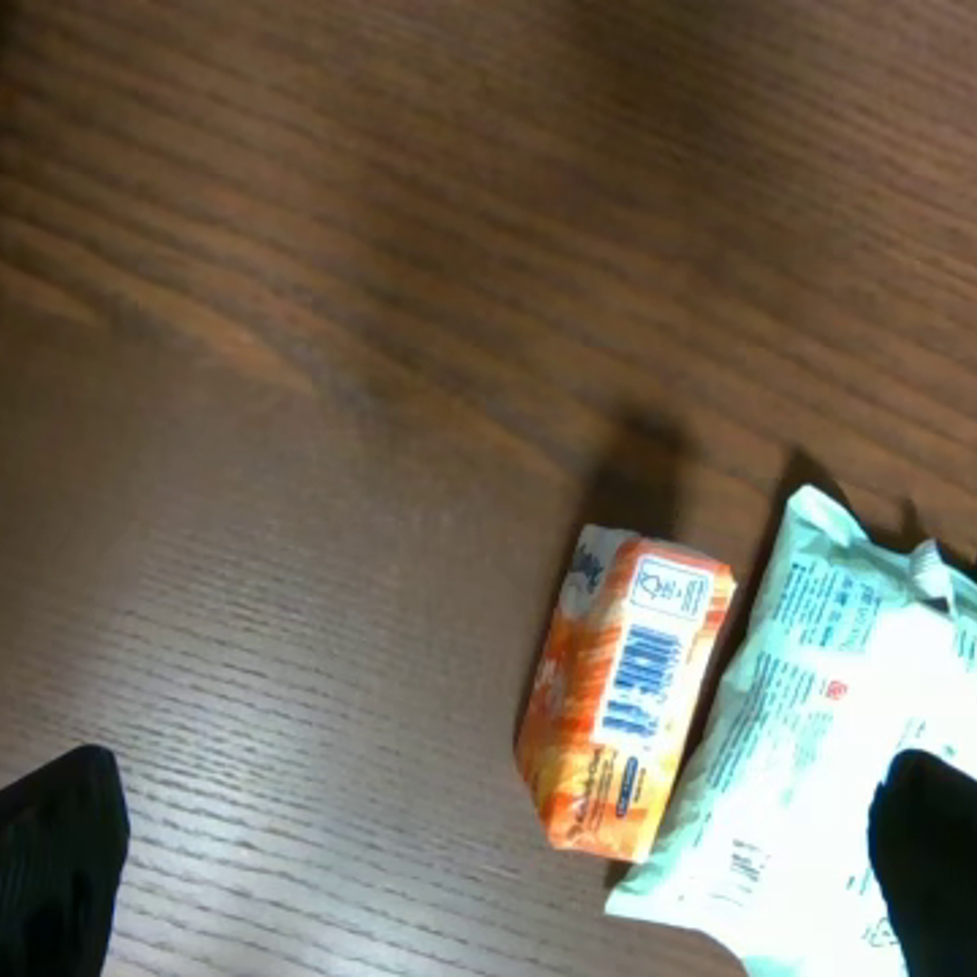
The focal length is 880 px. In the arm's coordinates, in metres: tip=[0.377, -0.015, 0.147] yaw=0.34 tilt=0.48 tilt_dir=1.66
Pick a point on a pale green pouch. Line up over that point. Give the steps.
Pale green pouch: pixel (880, 668)
Going straight down, the gripper lands at: (418, 608)
Offset right in the picture ≈ 0.121 m
Offset up in the picture ≈ -0.013 m
Picture right, in the arm's axes = (cos(yaw), sin(yaw)) = (cos(0.34), sin(0.34)) = (0.943, 0.333)
Picture up, in the arm's axes = (-sin(yaw), cos(yaw)) = (-0.333, 0.943)
Move = offset right × picture right + offset up × picture up = 0.121 × (0.943, 0.333) + (-0.013) × (-0.333, 0.943) = (0.118, 0.028) m
Goal = tip + move = (0.377, -0.015) + (0.118, 0.028) = (0.495, 0.013) m
Length of the move = √(0.118² + 0.028²) = 0.121 m
Already lined up (within 0.02 m)? 0.121 ≥ 0.02, so no
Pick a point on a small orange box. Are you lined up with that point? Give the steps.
Small orange box: pixel (644, 595)
Going straight down, the gripper lands at: (418, 608)
Offset right in the picture ≈ 0.049 m
Offset up in the picture ≈ 0.010 m
Picture right, in the arm's axes = (cos(yaw), sin(yaw)) = (cos(0.34), sin(0.34)) = (0.943, 0.333)
Picture up, in the arm's axes = (-sin(yaw), cos(yaw)) = (-0.333, 0.943)
Move = offset right × picture right + offset up × picture up = 0.049 × (0.943, 0.333) + 0.010 × (-0.333, 0.943) = (0.043, 0.026) m
Goal = tip + move = (0.377, -0.015) + (0.043, 0.026) = (0.420, 0.011) m
Length of the move = √(0.043² + 0.026²) = 0.050 m
Lined up (within 0.02 m)? 0.050 ≥ 0.02, so no
